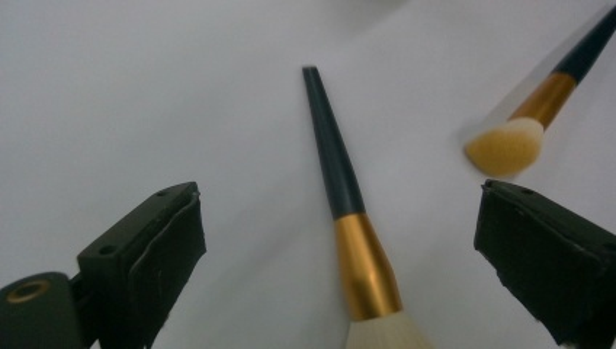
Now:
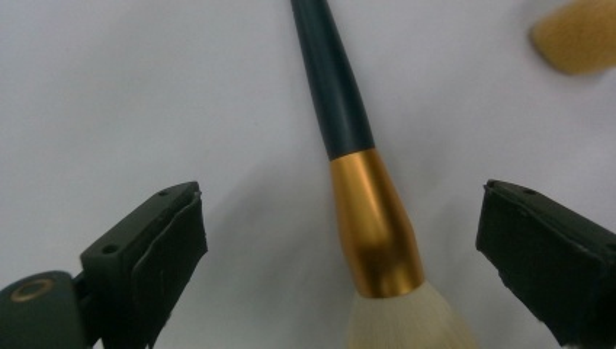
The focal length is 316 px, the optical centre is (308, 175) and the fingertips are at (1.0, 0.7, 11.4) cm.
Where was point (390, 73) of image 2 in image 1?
[375, 167]
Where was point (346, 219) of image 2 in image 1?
[345, 261]
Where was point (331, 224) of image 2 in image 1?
[331, 273]
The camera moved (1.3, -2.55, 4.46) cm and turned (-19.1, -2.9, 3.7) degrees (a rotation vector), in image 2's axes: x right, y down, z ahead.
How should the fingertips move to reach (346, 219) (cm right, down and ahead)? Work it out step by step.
In image 1: (345, 261)
Lens distortion: small
With the camera's turn undone = (345, 261) rotated by (19.1, 2.9, -3.7) degrees = (362, 151)
Disparity in y = 151 - 219 = -68 px
Pixels from centre = 151 - 175 = -24 px
Depth = (focal length * move down - pixels from centre * move ahead) / disparity = (316 * (-2.55) - (-24) * 4.46) / (-68) = (-805.8 - (-107.04)) / (-68) = -698.76 / (-68) = 10.3 cm
Right of the camera = (x - centre x) * depth / focal length = (346 - 308) * 10.3 / 316 = 1.2 cm
Down from the camera = (y - centre y) * depth / focal length = (219 - 175) * 10.3 / 316 = 1.4 cm
From the fingertips = (right, down, depth) - fingertips = (1.2, 1.4, 10.3) - (1.0, 0.7, 11.4) = (0.2, 0.7, -1.1) cm
Between the fingers? yes
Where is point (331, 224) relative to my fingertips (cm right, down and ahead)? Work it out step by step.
In image 1: (331, 273)
Lens distortion: small
With the camera's turn undone = (331, 273) rotated by (19.1, 2.9, -3.7) degrees = (349, 163)
Disparity in y = 163 - 224 = -61 px
Pixels from centre = 163 - 175 = -12 px
Depth = (focal length * move down - pixels from centre * move ahead) / disparity = (316 * (-2.55) - (-12) * 4.46) / (-61) = (-805.8 - (-53.52)) / (-61) = -752.28 / (-61) = 12.3 cm
Right of the camera = (x - centre x) * depth / focal length = (331 - 308) * 12.3 / 316 = 0.9 cm
Down from the camera = (y - centre y) * depth / focal length = (224 - 175) * 12.3 / 316 = 1.9 cm
From the fingertips = (right, down, depth) - fingertips = (0.9, 1.9, 12.3) - (1.0, 0.7, 11.4) = (-0.1, 1.2, 0.9) cm
Between the fingers? maybe
